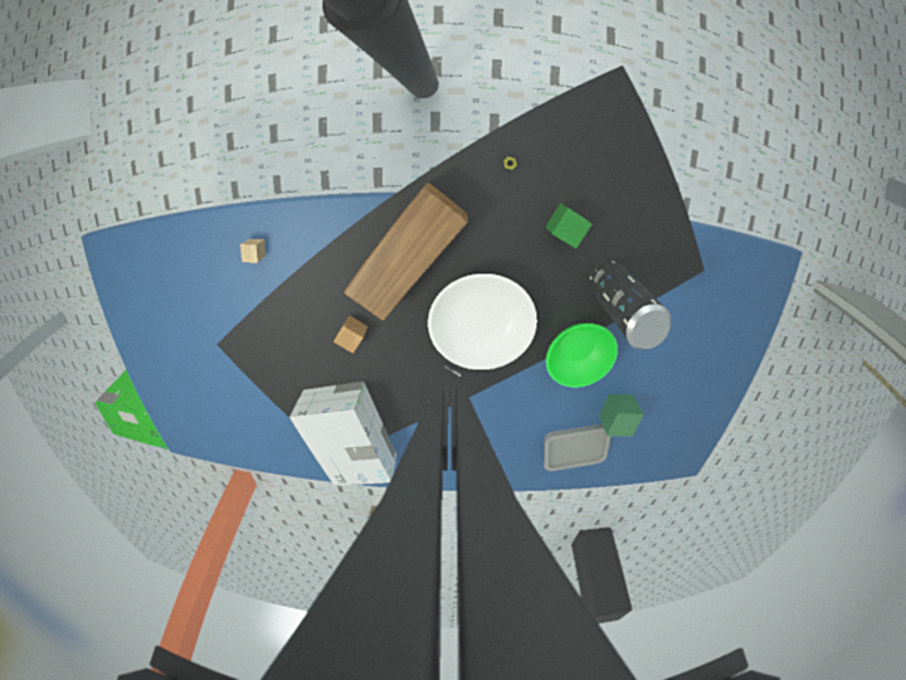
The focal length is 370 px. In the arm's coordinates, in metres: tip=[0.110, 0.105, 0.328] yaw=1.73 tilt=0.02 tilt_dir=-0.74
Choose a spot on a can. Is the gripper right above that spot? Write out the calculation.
Can: at (631, 305)
Where the gripper would land: (456, 221)
Gap right in the image ≈ 0.178 m
Gap up in the image ≈ -0.059 m
Image right, in the arm's axes = (cos(yaw), sin(yaw)) = (cos(1.73), sin(1.73)) = (-0.159, 0.987)
Image up, in the arm's axes = (-sin(yaw), cos(yaw)) = (-0.987, -0.159)
Move = gap right · image right + gap up · image up = 0.178 · (-0.159, 0.987) + (-0.059) · (-0.987, -0.159) = (0.030, 0.185) m
Target = tip + move = (0.110, 0.105) + (0.030, 0.185) = (0.140, 0.290) m
Length of the move = √(0.030² + 0.185²) = 0.187 m
Lined up (within 0.02 m)? 0.187 ≥ 0.02, so no
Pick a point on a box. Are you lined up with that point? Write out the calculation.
Box: at (345, 433)
Where the gripper would land: (456, 221)
Gap right in the image ≈ -0.157 m
Gap up in the image ≈ -0.298 m
Image right, in the arm's axes = (cos(yaw), sin(yaw)) = (cos(1.73), sin(1.73)) = (-0.159, 0.987)
Image up, in the arm's axes = (-sin(yaw), cos(yaw)) = (-0.987, -0.159)
Move = gap right · image right + gap up · image up = -0.157 · (-0.159, 0.987) + (-0.298) · (-0.987, -0.159) = (0.319, -0.108) m
Target = tip + move = (0.110, 0.105) + (0.319, -0.108) = (0.429, -0.003) m
Length of the move = √(0.319² + (-0.108)²) = 0.337 m
Lined up (within 0.02 m)? 0.337 ≥ 0.02, so no
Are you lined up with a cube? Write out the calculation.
Cube: at (568, 226)
Where the gripper would land: (456, 221)
Gap right in the image ≈ 0.124 m
Gap up in the image ≈ -0.003 m
Image right, in the arm's axes = (cos(yaw), sin(yaw)) = (cos(1.73), sin(1.73)) = (-0.159, 0.987)
Image up, in the arm's axes = (-sin(yaw), cos(yaw)) = (-0.987, -0.159)
Move = gap right · image right + gap up · image up = 0.124 · (-0.159, 0.987) + (-0.003) · (-0.987, -0.159) = (-0.017, 0.123) m
Target = tip + move = (0.110, 0.105) + (-0.017, 0.123) = (0.093, 0.228) m
Length of the move = √((-0.017)² + 0.123²) = 0.124 m
Lined up (within 0.02 m)? 0.124 ≥ 0.02, so no
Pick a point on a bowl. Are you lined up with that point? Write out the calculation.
Bowl: at (482, 321)
Where the gripper would land: (456, 221)
Gap right in the image ≈ 0.036 m
Gap up in the image ≈ -0.142 m
Image right, in the arm's axes = (cos(yaw), sin(yaw)) = (cos(1.73), sin(1.73)) = (-0.159, 0.987)
Image up, in the arm's axes = (-sin(yaw), cos(yaw)) = (-0.987, -0.159)
Move = gap right · image right + gap up · image up = 0.036 · (-0.159, 0.987) + (-0.142) · (-0.987, -0.159) = (0.134, 0.058) m
Target = tip + move = (0.110, 0.105) + (0.134, 0.058) = (0.244, 0.163) m
Length of the move = √(0.134² + 0.058²) = 0.146 m
Lined up (within 0.02 m)? 0.146 ≥ 0.02, so no
